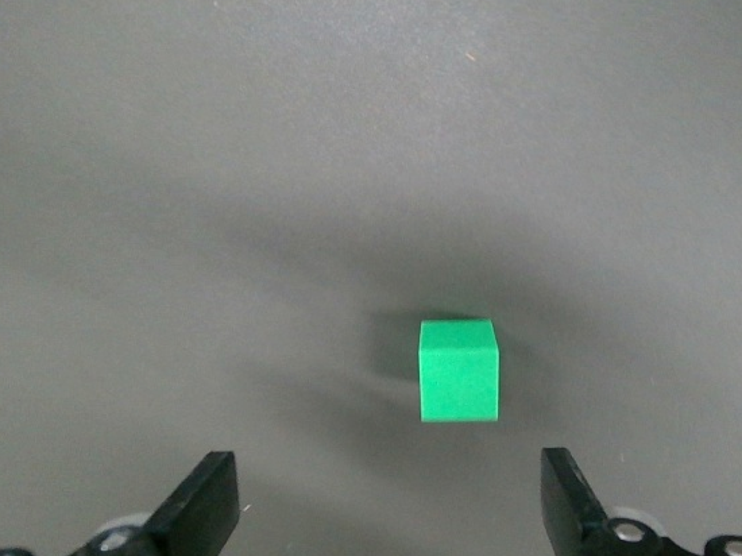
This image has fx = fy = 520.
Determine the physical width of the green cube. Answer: roughly 3.4 centimetres
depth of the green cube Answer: roughly 22.8 centimetres
